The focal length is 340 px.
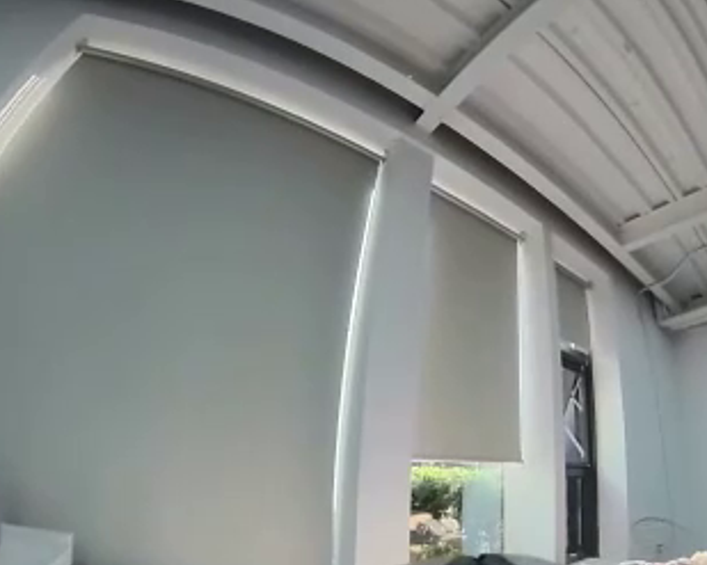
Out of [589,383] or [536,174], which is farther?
[589,383]

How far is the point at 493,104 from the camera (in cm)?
182.1

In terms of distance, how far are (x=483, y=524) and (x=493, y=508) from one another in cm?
11.0

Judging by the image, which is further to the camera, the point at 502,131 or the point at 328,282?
the point at 502,131

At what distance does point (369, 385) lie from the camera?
1.179m

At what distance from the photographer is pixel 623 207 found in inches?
82.49

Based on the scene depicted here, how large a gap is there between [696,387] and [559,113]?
3.019 metres

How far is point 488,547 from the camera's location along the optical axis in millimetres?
1393

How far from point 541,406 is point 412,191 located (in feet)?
4.139

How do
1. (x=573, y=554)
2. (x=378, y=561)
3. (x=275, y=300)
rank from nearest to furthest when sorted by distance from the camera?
(x=378, y=561) → (x=275, y=300) → (x=573, y=554)

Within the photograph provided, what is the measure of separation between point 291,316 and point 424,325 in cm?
59.7

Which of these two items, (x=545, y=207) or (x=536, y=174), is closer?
(x=536, y=174)

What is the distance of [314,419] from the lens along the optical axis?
1212 mm

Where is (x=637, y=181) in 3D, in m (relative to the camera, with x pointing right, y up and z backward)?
(1.807, 0.830, -1.886)

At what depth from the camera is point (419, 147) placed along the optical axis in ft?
5.872

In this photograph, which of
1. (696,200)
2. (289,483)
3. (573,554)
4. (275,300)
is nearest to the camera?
(289,483)

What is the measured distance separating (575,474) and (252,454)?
209.7 centimetres

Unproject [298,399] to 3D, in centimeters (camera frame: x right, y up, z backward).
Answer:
(-20.8, -39.8, -122.3)

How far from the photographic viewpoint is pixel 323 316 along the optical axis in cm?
139.6

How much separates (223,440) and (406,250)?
3.259 feet

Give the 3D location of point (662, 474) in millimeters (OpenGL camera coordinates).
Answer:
(2410, -1442, -1705)

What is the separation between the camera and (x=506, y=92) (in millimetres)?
1752

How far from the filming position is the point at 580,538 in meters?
1.581
